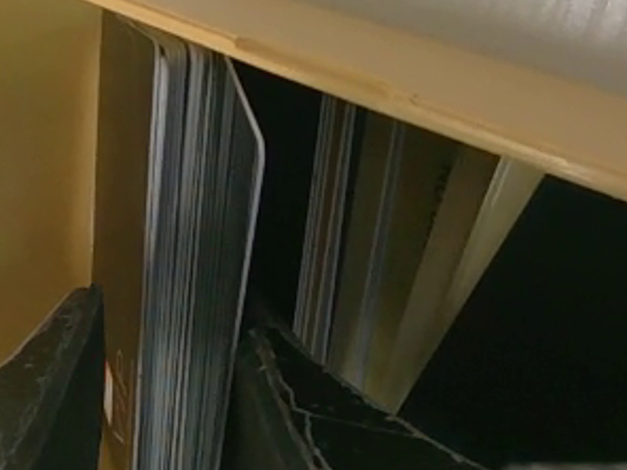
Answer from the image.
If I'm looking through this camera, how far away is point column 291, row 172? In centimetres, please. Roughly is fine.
14 centimetres

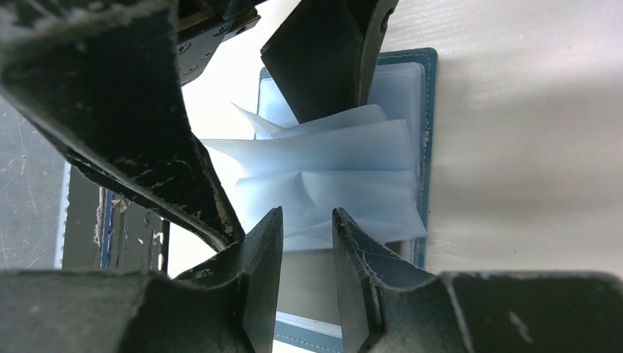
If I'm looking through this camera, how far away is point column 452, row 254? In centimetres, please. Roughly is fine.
15 centimetres

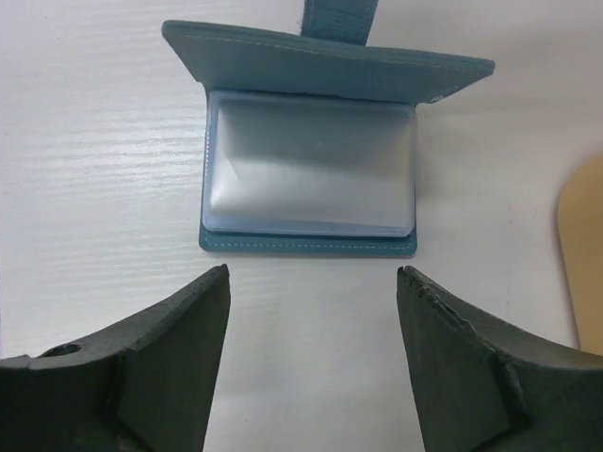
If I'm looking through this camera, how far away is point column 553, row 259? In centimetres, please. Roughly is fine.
21 centimetres

